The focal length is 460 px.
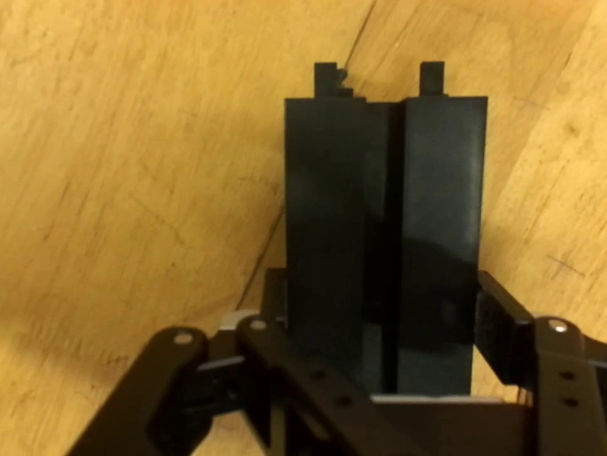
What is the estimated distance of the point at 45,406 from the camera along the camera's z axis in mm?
185

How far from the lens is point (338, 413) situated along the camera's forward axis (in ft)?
0.269

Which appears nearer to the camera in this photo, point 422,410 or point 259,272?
point 422,410

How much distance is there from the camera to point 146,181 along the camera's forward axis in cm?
17.5

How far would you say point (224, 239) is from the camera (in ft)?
0.589

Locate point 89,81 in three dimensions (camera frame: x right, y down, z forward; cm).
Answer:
(-7.8, -5.4, 16.8)

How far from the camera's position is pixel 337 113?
0.145m

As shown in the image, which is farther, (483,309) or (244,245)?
(244,245)

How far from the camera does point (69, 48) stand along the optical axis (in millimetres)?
166

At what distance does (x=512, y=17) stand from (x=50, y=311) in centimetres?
20.9

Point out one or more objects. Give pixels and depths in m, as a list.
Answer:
- grooved black bar [441,171]: 0.150 m

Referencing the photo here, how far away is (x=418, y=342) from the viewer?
0.531ft

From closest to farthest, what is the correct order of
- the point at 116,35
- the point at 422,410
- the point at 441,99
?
the point at 422,410 < the point at 441,99 < the point at 116,35

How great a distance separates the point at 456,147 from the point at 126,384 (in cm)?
11.6

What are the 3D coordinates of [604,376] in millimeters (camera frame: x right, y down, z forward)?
(74, 37, 116)

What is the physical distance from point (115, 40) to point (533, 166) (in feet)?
0.539

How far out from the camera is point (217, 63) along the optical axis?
0.170 m
